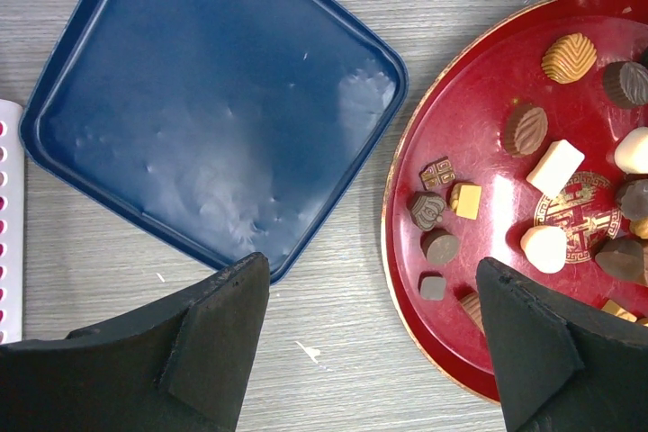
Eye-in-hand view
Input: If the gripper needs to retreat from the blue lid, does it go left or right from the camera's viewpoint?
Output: Right.
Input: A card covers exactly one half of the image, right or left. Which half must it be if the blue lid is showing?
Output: Right.
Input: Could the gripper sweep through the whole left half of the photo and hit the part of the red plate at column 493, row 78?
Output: No.
